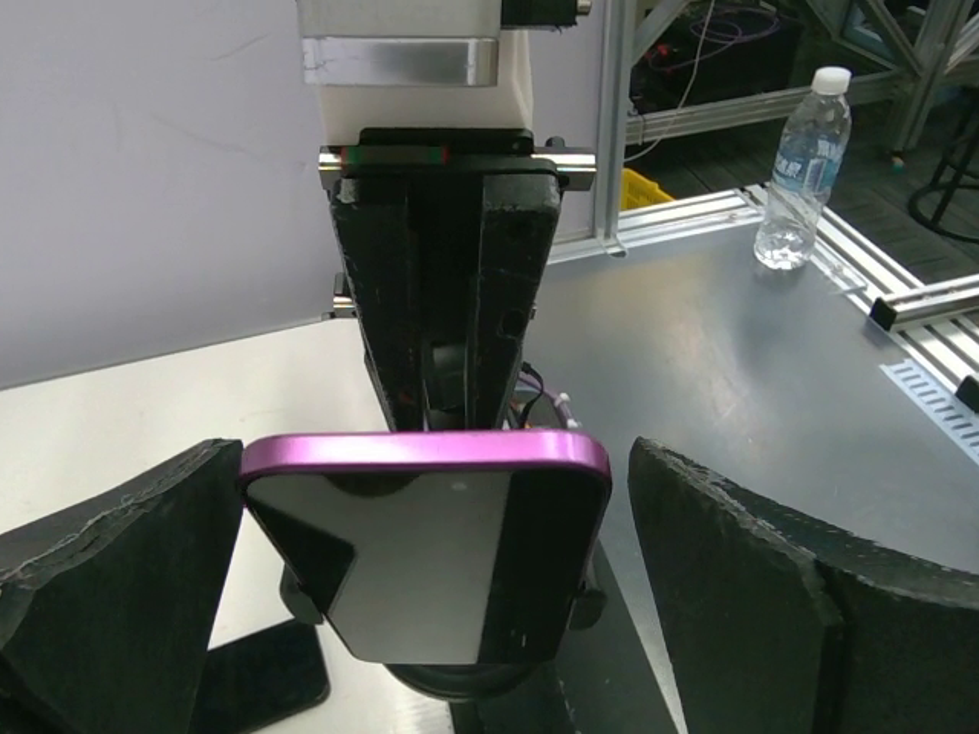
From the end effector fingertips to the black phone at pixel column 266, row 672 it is 43 centimetres.
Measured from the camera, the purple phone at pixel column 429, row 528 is 14 centimetres away.
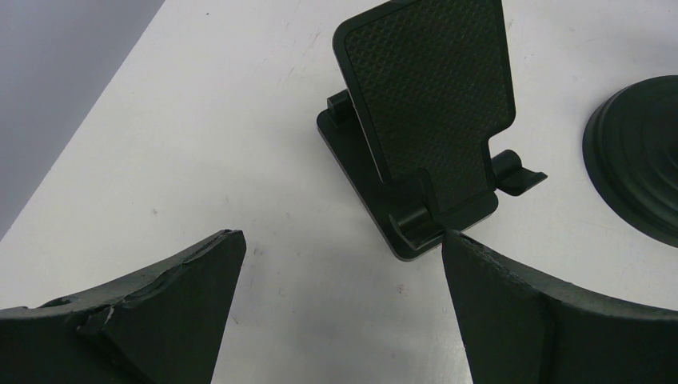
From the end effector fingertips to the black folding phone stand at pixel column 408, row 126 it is 6 centimetres.
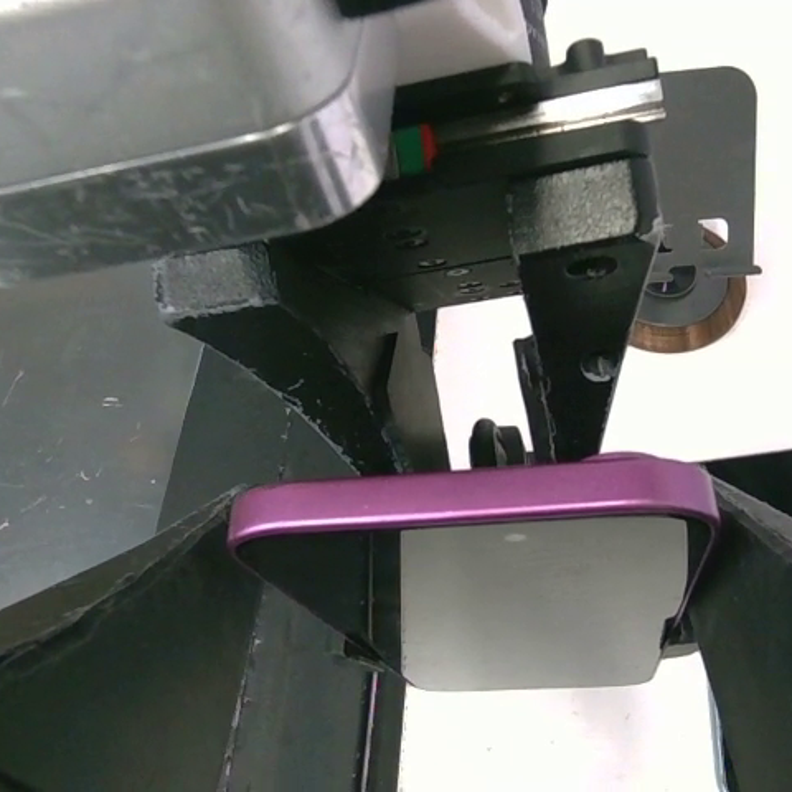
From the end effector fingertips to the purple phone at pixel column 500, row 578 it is 4 centimetres.
